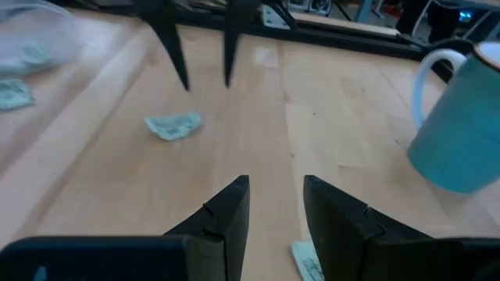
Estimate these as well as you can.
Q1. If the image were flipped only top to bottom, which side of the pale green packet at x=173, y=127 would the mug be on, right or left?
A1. right

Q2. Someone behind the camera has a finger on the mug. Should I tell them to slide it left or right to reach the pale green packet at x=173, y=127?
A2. left

